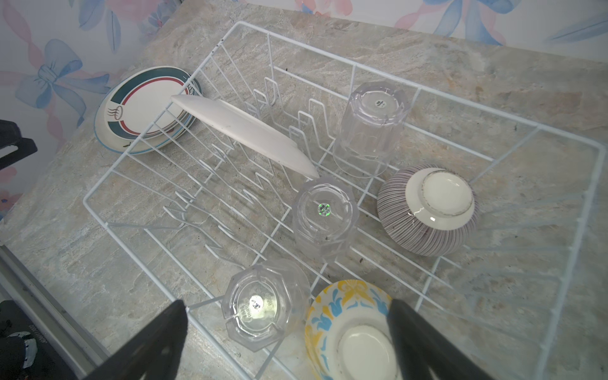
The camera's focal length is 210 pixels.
Prompt: In the left-right direction, how far is the purple-striped bowl at pixel (427, 210) from the fingers? (Unit: cm)
Response: Close to 15.6 cm right.

Prompt: Estimate the distance from the camera to the purple-striped bowl at pixel (427, 210). (Unit: cm)
Response: I'd say 23.2 cm.

